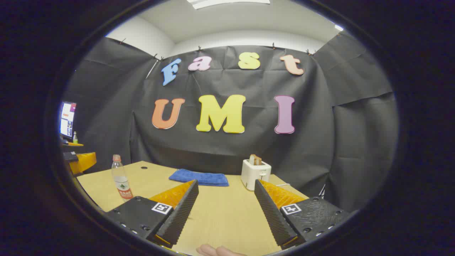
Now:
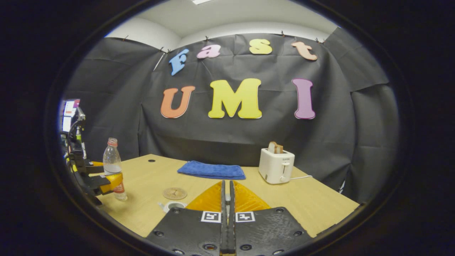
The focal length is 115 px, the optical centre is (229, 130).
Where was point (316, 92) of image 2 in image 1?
[298, 107]
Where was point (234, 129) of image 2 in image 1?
[219, 142]
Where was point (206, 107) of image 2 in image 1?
[194, 120]
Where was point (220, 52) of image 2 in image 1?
[211, 65]
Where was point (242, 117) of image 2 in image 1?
[227, 131]
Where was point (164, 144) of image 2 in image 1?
[155, 152]
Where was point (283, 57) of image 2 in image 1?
[270, 72]
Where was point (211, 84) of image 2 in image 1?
[199, 99]
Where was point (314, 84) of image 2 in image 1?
[296, 100]
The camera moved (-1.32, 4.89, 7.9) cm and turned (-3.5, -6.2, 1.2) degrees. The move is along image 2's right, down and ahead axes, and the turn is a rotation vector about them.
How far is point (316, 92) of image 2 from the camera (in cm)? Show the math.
In image 1: (298, 107)
Lens distortion: too large to triangulate
Estimated depth ≈ 52.1 cm
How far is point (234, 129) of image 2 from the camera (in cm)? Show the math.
In image 1: (219, 142)
Lens distortion: small
Without the rotation = (219, 142) rotated by (3.5, 6.2, -1.2) degrees = (232, 135)
Disparity in y = 135 - 129 = 6 px, too small to triangulate
Estimated depth ≈ 69.9 cm
